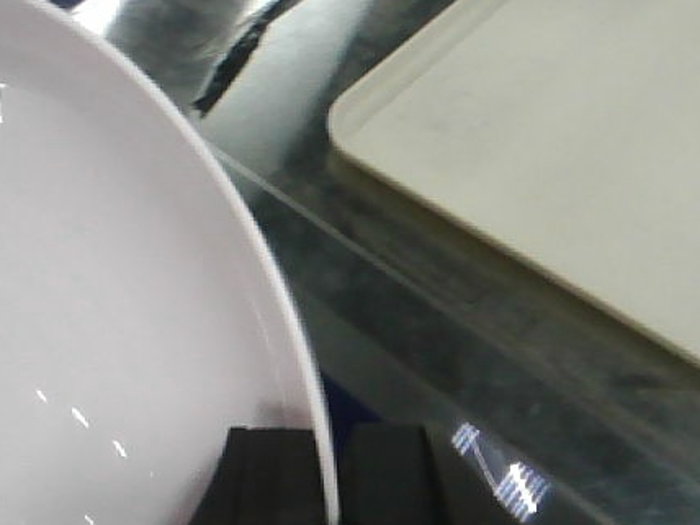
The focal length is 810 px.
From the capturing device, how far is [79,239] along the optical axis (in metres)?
0.163

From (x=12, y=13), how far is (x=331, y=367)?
24.0 centimetres

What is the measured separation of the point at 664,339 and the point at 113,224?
28.4 cm

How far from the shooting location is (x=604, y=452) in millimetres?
338

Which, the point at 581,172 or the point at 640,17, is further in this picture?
the point at 640,17

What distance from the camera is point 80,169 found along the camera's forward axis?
16.0 centimetres

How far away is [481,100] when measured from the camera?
470mm

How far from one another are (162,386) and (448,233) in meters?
0.269

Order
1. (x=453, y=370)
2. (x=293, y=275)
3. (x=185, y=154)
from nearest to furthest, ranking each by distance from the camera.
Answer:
(x=185, y=154) < (x=453, y=370) < (x=293, y=275)

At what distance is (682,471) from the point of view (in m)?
0.333

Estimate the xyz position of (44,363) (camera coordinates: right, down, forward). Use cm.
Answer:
(-6.4, 2.1, 16.8)

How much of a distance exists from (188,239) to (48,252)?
1.28 inches

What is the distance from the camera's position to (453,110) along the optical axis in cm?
46.6

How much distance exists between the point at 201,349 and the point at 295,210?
0.268 metres

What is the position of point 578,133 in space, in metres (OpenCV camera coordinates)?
(0.125, -0.071, 0.450)

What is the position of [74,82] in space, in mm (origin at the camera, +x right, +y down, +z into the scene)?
(-52, -34, 153)

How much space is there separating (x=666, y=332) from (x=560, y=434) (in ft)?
0.241

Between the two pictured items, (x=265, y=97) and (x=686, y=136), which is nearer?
(x=686, y=136)

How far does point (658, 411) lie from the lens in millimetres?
350

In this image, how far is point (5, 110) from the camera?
16.3cm

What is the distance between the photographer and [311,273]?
0.394 meters

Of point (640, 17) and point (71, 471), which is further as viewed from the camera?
point (640, 17)

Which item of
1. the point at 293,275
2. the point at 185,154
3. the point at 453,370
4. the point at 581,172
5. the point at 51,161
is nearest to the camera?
the point at 185,154
